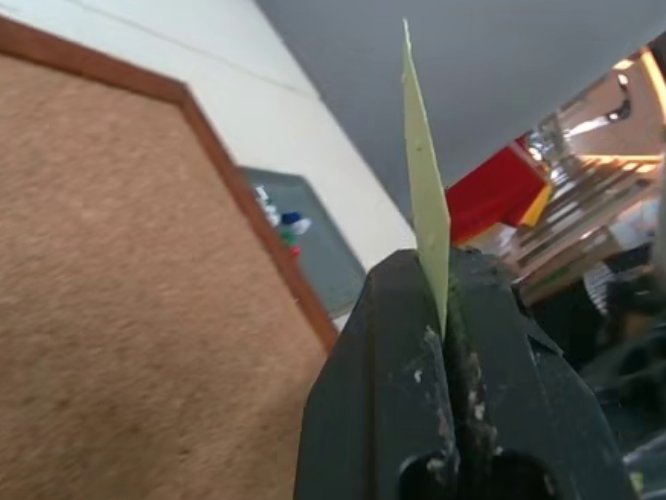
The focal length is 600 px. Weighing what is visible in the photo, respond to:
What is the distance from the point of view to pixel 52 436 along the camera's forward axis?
133 millimetres

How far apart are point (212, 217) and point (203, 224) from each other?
0.010 meters

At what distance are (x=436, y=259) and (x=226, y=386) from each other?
0.424 ft

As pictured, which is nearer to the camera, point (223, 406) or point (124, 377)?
point (124, 377)

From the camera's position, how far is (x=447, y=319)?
70 mm

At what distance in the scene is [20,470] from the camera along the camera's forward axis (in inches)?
4.87

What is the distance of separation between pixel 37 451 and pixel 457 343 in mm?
102

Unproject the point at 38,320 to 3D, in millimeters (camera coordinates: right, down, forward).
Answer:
(-70, 17, 148)

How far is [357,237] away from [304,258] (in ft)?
0.381

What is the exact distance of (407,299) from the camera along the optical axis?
0.239 ft

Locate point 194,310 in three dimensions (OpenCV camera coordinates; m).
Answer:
(-0.045, 0.020, 0.202)

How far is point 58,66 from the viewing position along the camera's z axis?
22.3 centimetres

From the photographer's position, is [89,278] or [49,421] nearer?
[49,421]

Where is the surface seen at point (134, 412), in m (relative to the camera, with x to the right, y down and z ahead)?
(-0.050, 0.041, 0.156)

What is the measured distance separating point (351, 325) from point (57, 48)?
0.671 ft

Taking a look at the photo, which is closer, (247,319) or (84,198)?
(84,198)

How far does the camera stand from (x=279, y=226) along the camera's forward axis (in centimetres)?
31.8

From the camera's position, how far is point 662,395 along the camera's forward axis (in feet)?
0.333

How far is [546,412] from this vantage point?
0.058 meters

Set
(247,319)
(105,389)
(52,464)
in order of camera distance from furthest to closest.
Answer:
1. (247,319)
2. (105,389)
3. (52,464)

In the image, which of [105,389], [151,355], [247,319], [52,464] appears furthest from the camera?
[247,319]

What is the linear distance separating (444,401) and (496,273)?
0.93 inches

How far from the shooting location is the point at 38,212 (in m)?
0.170
